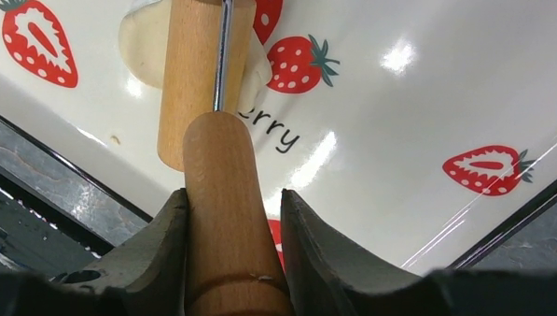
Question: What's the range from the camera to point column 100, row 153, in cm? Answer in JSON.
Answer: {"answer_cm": 27.1}

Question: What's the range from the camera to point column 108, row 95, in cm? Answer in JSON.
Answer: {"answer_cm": 25.2}

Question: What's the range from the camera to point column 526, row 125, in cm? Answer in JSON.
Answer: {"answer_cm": 22.1}

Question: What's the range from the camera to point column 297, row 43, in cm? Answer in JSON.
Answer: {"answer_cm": 22.1}

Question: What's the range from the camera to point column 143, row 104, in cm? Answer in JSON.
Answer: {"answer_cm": 25.1}

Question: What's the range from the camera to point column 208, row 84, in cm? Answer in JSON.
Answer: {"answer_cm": 19.5}

